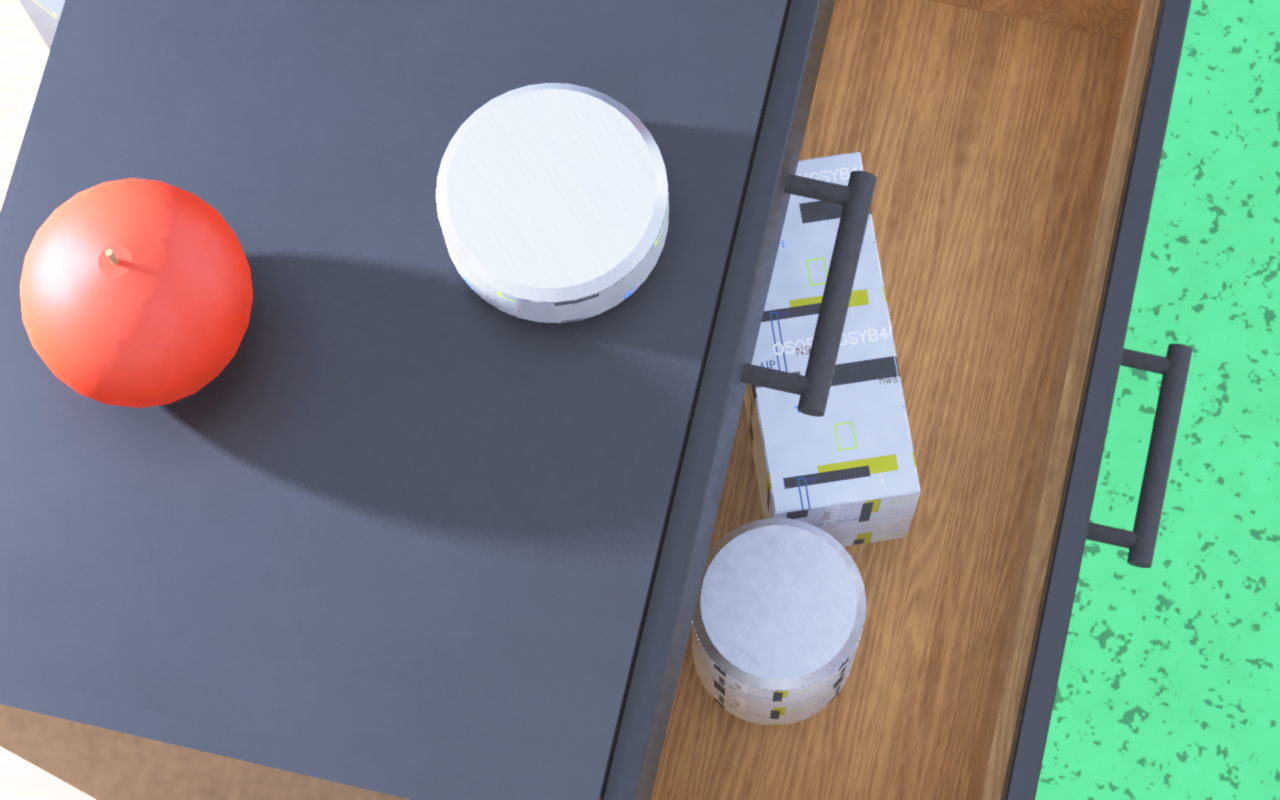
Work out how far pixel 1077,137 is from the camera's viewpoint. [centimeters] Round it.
133 cm.
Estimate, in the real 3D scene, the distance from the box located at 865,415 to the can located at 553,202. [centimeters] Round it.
25 cm.
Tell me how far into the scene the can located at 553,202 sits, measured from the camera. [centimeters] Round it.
101 cm.
